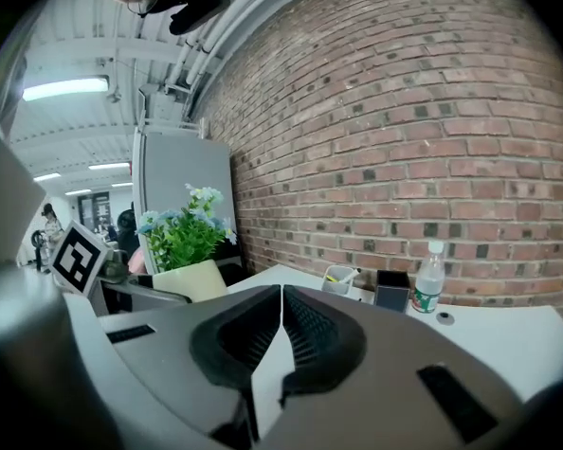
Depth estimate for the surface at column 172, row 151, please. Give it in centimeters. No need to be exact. ~59 centimeters
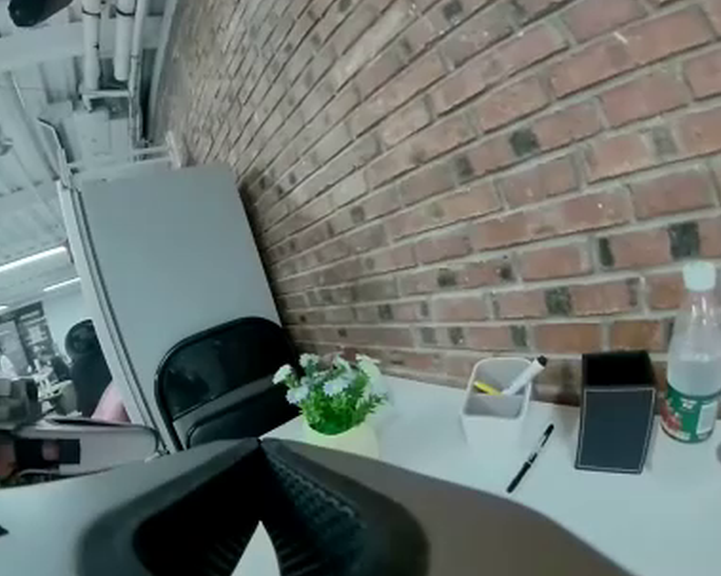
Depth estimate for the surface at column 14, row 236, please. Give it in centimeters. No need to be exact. ~165 centimeters
